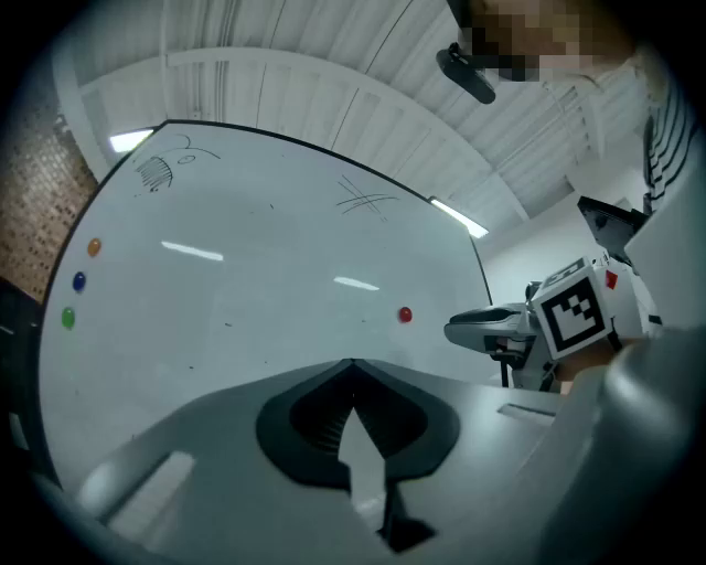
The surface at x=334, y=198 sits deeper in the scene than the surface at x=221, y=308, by 160 millimetres.
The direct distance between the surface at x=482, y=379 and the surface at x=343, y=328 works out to 455 millimetres.
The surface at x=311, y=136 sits 1255 millimetres from the camera.
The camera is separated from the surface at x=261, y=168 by 279 millimetres.
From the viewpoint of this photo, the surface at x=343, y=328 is 249 millimetres away.
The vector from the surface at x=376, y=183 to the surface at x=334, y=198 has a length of 181 millimetres.
